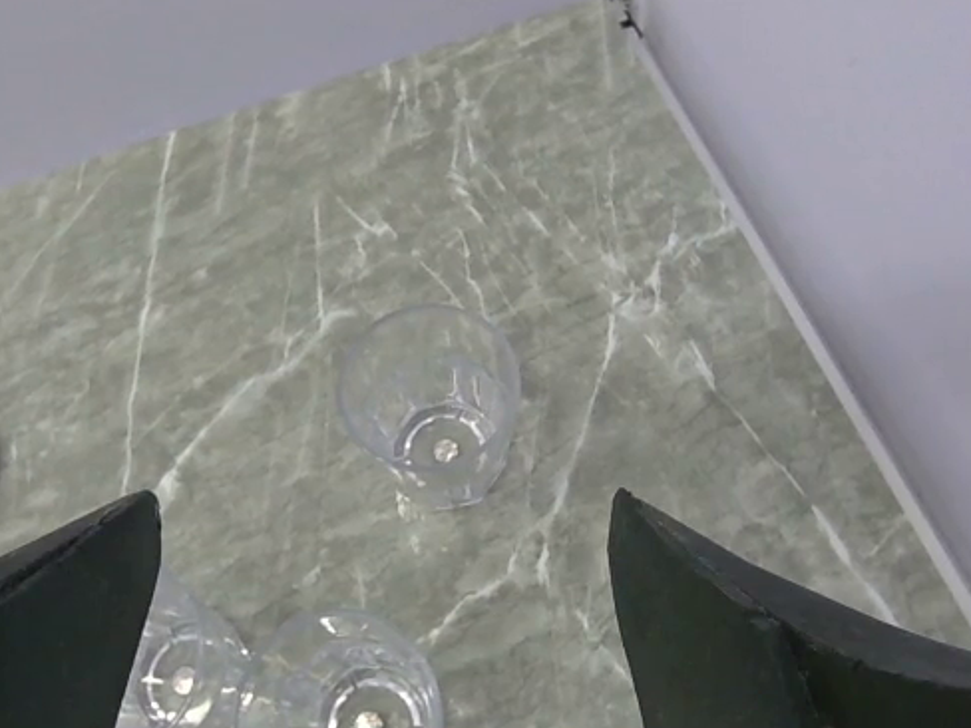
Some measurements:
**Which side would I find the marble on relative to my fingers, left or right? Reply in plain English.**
To bring the tool in line with the marble, nudge it left.

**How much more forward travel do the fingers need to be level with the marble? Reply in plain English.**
The axial distance from the jaws to the marble is 28.8 centimetres.

